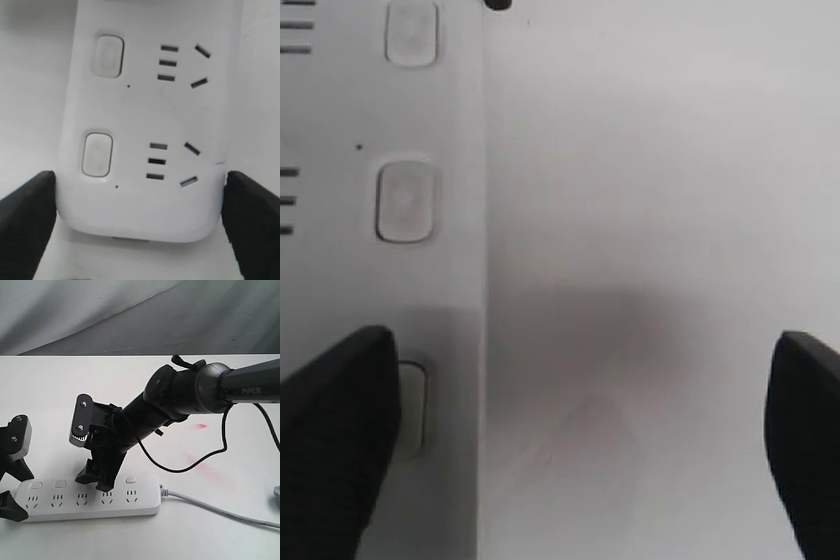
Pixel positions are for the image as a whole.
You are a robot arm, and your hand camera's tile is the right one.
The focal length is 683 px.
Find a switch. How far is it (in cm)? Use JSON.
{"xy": [414, 406], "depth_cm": 12.3}
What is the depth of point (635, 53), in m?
0.184
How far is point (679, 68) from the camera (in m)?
0.183
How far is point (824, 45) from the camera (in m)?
0.190
